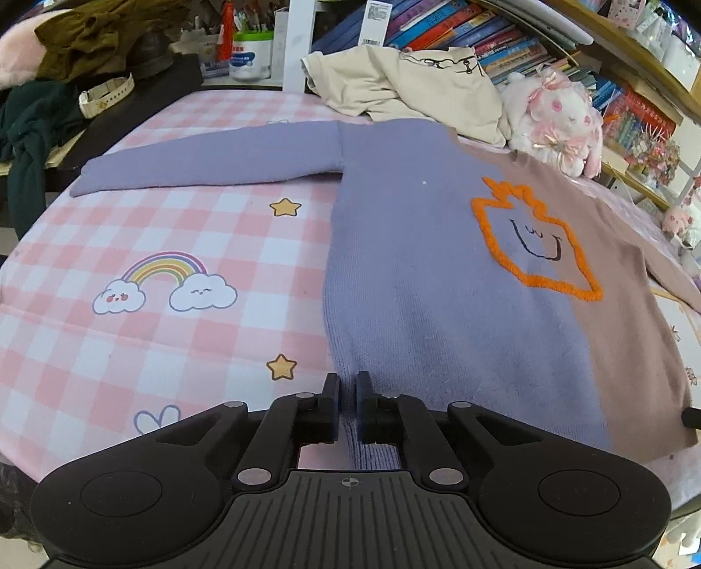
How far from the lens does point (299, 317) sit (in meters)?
0.193

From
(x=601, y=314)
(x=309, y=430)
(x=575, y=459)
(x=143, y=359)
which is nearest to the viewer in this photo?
(x=575, y=459)

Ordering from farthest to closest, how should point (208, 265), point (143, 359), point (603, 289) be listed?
point (603, 289)
point (208, 265)
point (143, 359)

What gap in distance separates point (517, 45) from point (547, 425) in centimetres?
61.9

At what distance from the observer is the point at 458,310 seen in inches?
8.10

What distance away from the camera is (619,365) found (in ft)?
0.654

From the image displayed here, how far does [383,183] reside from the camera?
11.10 inches

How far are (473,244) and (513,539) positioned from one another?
24.2cm

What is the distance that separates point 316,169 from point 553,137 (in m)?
0.408

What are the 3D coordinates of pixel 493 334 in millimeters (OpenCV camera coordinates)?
(93, 21, 199)

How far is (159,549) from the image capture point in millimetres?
35

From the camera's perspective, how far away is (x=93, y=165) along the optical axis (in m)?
0.263

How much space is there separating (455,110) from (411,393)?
45.4 cm

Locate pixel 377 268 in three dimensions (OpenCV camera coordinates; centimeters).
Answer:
(1.7, -2.3, 21.5)

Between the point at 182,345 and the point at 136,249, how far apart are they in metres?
0.098

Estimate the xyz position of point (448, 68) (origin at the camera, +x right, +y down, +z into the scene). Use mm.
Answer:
(160, -385, 422)

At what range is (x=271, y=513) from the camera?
0.162 ft

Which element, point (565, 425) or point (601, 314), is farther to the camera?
point (601, 314)

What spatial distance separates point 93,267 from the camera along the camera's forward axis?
187 millimetres

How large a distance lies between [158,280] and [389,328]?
15.3 cm

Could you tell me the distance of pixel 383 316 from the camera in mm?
191

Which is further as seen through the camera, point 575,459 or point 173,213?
point 173,213

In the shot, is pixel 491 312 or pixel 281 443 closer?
pixel 281 443
